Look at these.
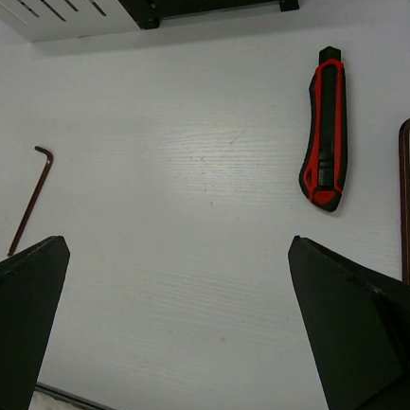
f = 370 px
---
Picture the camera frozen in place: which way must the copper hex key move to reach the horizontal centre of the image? Right.
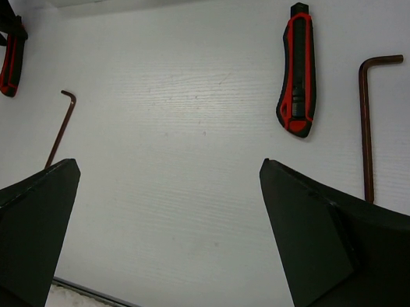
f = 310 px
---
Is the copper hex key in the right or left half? Right.
